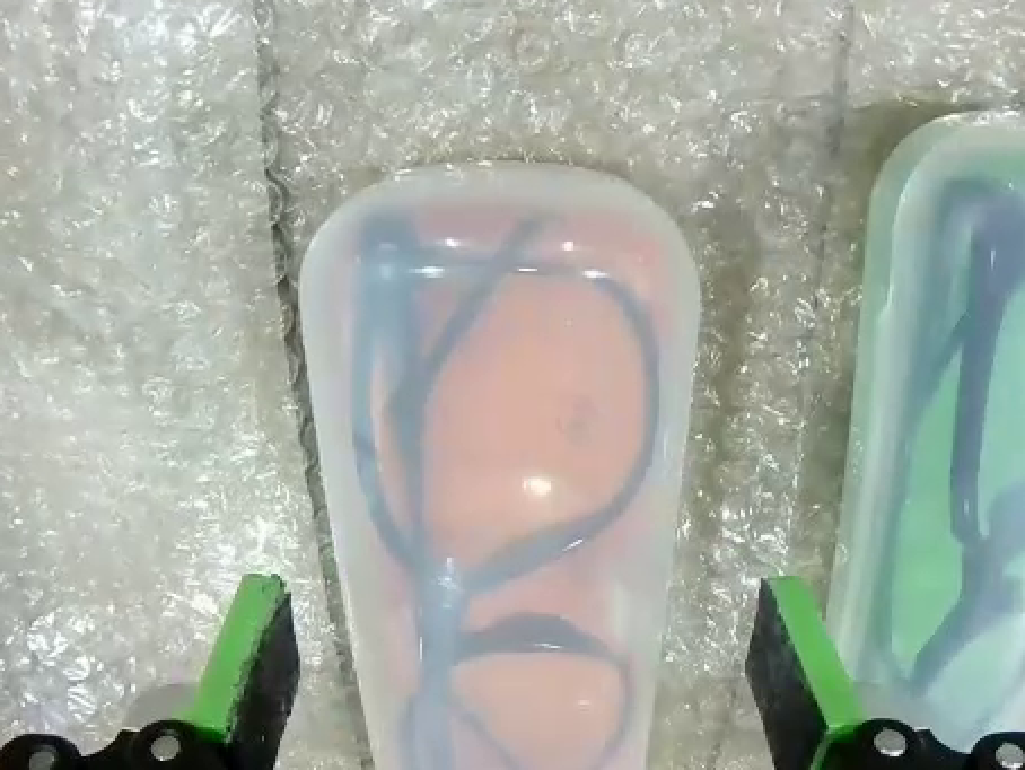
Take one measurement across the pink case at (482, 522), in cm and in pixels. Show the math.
Real span ≈ 6.7 cm
Endpoints: (333, 522), (676, 522)
Apparent span = 676 − 333 = 343 px
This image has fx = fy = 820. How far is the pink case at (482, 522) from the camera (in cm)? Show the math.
Distance = focal length × real span / apparent span = 820 × 6.7 / 343 = 16.0 cm
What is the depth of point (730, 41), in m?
0.120
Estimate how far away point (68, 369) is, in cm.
14.8
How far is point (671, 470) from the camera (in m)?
0.151
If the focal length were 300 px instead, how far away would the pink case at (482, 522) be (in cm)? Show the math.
Distance = focal length × real span / apparent span = 300 × 6.7 / 343 = 5.9 cm
